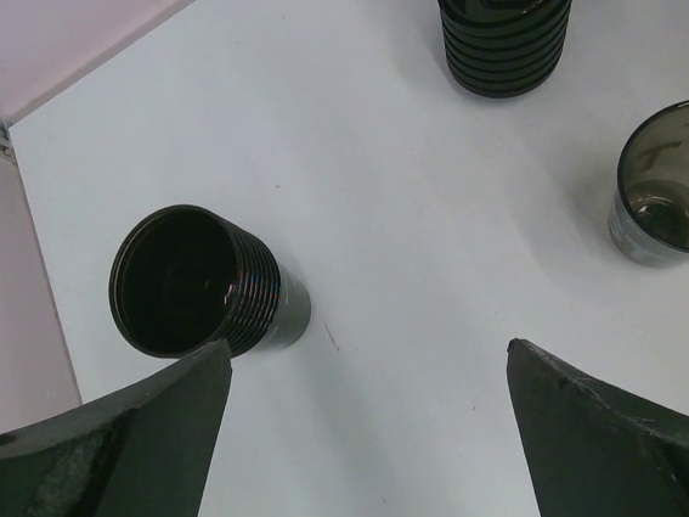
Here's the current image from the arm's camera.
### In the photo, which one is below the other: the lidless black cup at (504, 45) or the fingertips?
In the photo, the fingertips are below the lidless black cup at (504, 45).

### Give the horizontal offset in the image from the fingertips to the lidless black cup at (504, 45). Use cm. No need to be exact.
Something like 9 cm to the right.

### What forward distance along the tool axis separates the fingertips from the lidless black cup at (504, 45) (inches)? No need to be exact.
Roughly 10 in ahead of the tips.

